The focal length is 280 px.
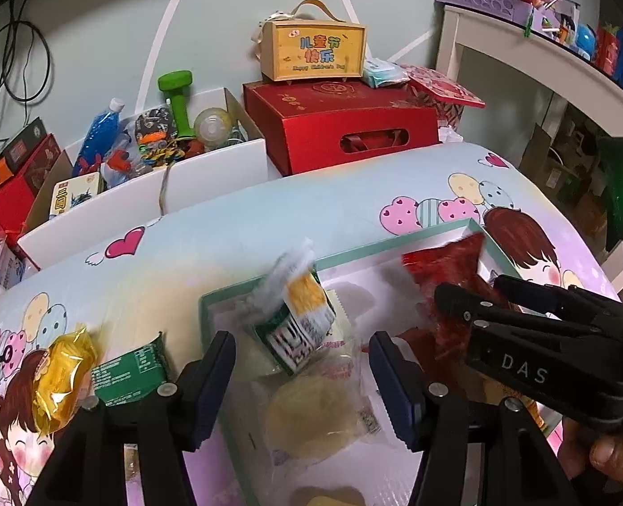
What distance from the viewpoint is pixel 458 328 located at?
146 millimetres

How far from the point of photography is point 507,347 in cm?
8.4

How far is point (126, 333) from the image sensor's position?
202mm

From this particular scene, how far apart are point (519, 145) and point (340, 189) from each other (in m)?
1.553

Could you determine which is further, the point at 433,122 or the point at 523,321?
the point at 433,122

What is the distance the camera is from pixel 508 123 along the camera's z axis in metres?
0.986

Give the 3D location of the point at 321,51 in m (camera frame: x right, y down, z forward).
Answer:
(0.025, -0.408, 0.444)

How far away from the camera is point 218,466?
14.3cm

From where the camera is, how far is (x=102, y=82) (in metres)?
0.364

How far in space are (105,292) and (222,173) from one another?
208 millimetres

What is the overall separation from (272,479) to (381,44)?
33.78 inches

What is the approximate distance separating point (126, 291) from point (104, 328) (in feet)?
0.148

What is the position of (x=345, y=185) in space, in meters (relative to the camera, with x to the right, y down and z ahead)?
(0.043, -0.086, 0.340)

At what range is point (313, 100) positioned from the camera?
426mm

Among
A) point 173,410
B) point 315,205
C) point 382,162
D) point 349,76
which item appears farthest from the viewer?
point 349,76

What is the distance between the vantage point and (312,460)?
14.9 cm

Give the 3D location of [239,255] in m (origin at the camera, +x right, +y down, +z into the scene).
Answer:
(-0.070, 0.003, 0.263)

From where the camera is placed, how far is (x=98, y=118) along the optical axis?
0.364m

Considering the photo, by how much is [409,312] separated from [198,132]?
1.268 feet

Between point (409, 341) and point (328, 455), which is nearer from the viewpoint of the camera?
point (328, 455)

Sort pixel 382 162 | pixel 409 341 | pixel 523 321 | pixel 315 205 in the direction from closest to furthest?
pixel 523 321 → pixel 409 341 → pixel 315 205 → pixel 382 162

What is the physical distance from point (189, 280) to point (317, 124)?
0.977 feet

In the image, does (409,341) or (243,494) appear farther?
(409,341)
